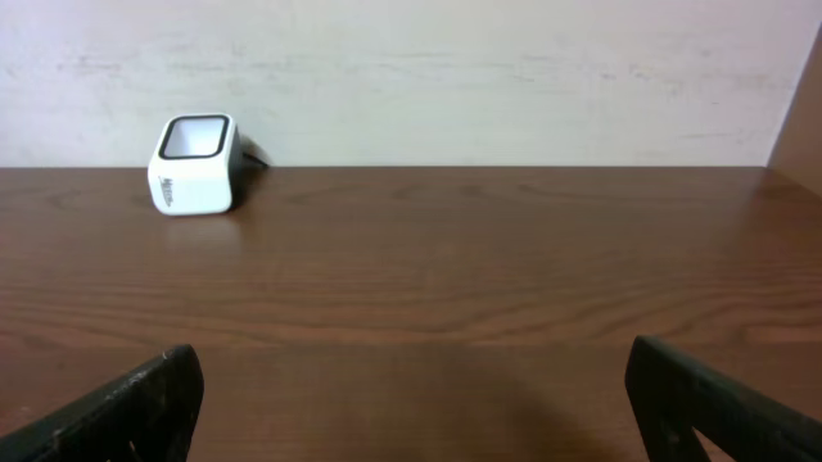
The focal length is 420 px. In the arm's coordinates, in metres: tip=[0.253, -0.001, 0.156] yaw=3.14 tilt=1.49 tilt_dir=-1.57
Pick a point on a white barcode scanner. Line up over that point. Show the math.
White barcode scanner: at (195, 166)
Where the gripper would land: below the picture
Offset right in the picture ≈ -0.238 m
Offset up in the picture ≈ 0.369 m
Picture right, in the arm's axes = (cos(yaw), sin(yaw)) = (cos(3.14), sin(3.14)) = (-1.000, 0.002)
Picture up, in the arm's axes = (-sin(yaw), cos(yaw)) = (-0.002, -1.000)
Move = offset right × picture right + offset up × picture up = -0.238 × (-1.000, 0.002) + 0.369 × (-0.002, -1.000) = (0.237, -0.369) m
Goal = tip + move = (0.253, -0.001) + (0.237, -0.369) = (0.490, -0.370) m
Distance to move = √(0.237² + (-0.369)²) = 0.439 m
Lined up already (within 0.02 m)? 0.439 ≥ 0.02, so no
